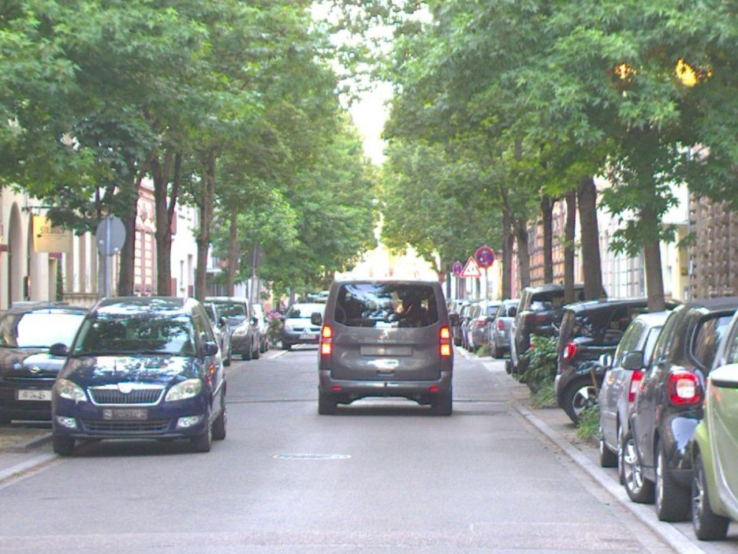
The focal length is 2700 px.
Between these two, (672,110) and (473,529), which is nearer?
(473,529)

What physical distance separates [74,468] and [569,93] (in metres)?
6.08

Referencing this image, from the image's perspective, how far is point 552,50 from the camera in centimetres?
2745

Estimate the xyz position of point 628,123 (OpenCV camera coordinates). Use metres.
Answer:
(2.71, -1.60, 28.25)

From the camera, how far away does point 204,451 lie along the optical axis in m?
28.4

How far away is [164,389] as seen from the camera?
27505 mm

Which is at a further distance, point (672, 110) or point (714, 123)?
point (714, 123)

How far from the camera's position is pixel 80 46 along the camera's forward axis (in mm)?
27886

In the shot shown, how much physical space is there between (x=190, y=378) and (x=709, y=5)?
644cm

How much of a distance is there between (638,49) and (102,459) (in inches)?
266

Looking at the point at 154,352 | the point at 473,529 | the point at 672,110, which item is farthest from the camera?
the point at 154,352

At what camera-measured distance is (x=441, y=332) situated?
3640 cm

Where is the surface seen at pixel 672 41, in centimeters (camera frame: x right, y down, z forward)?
(303, -233, 2687)

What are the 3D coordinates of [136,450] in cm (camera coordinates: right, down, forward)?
(-244, 180, 2843)

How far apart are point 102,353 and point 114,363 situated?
36 centimetres

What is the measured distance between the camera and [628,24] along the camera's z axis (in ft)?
88.9

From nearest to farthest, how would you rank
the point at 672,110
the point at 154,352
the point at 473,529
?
the point at 473,529 → the point at 672,110 → the point at 154,352

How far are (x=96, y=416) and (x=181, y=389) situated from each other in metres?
0.90

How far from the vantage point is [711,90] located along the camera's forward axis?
102ft

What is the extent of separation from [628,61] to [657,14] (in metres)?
0.66

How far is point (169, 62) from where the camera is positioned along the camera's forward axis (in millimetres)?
28091

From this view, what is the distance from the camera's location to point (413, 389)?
119 ft
